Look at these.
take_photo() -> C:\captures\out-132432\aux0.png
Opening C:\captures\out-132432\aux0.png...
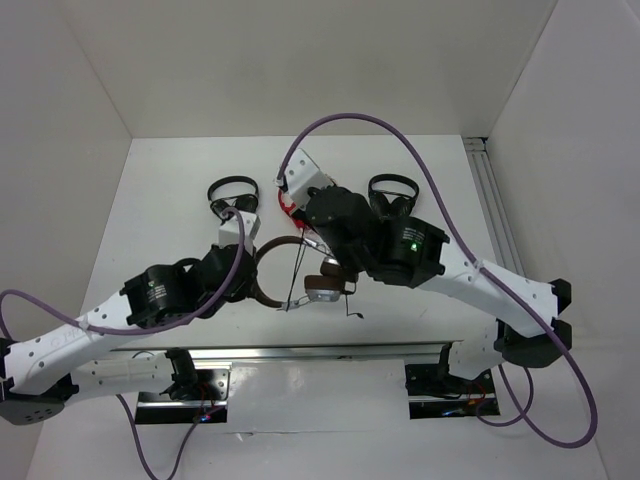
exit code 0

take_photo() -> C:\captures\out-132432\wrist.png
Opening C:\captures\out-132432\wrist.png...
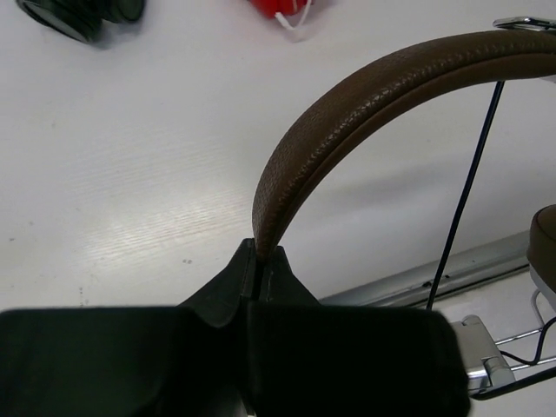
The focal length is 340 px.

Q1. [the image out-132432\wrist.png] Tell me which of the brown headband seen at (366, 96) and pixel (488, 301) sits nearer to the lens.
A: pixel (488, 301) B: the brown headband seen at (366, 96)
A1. B

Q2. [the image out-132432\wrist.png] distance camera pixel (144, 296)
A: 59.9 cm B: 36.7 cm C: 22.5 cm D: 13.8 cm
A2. B

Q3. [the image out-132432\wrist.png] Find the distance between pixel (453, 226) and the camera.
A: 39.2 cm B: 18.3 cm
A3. A

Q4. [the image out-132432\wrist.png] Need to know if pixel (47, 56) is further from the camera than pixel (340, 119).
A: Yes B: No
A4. A

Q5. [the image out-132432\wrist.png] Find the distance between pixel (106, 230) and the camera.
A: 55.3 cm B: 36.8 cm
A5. B

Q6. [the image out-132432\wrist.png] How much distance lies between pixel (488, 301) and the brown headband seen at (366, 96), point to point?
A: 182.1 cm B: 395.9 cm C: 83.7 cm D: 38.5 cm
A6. D

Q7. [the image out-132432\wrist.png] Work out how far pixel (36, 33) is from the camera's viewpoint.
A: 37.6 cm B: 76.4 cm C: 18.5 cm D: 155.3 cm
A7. A

